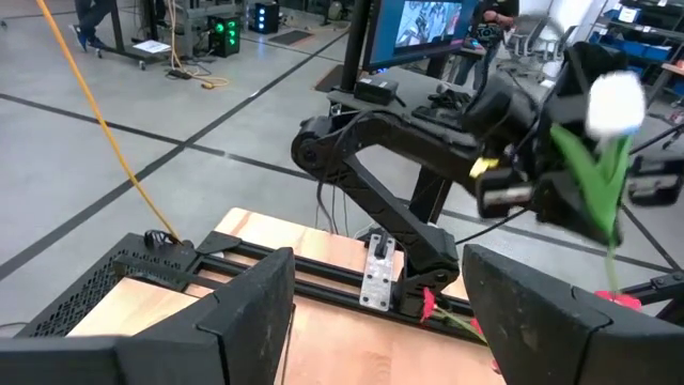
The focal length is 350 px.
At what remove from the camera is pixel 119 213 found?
188.6 cm

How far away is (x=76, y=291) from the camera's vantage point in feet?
2.68

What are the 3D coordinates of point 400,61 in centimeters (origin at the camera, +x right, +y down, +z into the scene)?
(17.4, -42.3, 108.3)

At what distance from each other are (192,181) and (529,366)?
2401 millimetres

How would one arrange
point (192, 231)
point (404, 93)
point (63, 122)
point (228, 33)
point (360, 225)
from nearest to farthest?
point (404, 93)
point (192, 231)
point (360, 225)
point (63, 122)
point (228, 33)

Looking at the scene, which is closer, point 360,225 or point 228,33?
point 360,225

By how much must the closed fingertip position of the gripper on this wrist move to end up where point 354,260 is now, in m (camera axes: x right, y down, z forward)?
(0.009, 0.109, 0.582)

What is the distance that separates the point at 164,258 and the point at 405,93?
2.939ft

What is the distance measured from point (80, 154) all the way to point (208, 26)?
8.816 ft

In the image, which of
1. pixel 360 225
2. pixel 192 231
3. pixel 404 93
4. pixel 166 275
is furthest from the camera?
pixel 360 225

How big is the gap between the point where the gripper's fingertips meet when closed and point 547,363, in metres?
0.05

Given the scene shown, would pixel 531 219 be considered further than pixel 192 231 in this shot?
Yes

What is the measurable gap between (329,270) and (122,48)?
4.06m

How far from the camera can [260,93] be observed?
370.3 centimetres

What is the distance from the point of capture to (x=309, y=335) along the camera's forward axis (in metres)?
0.54

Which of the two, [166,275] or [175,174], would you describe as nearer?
[166,275]

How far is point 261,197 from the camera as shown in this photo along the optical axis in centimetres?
222.6

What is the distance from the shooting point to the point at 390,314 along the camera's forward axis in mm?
582

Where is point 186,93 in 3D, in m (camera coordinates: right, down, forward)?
(-1.546, -1.003, 3.362)

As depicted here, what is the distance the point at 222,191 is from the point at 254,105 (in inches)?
59.28

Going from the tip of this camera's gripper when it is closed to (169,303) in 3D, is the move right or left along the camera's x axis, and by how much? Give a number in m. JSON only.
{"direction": "left", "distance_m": 0.200}

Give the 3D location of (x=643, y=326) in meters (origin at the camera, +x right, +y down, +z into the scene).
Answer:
(0.050, 0.022, 0.057)

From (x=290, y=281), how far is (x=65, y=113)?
3414mm

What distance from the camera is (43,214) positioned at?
5.854 ft

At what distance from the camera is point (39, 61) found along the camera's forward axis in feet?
11.01

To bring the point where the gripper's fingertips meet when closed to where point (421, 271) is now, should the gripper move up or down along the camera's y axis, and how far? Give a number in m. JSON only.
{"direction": "down", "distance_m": 0.097}

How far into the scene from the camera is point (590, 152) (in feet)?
1.02
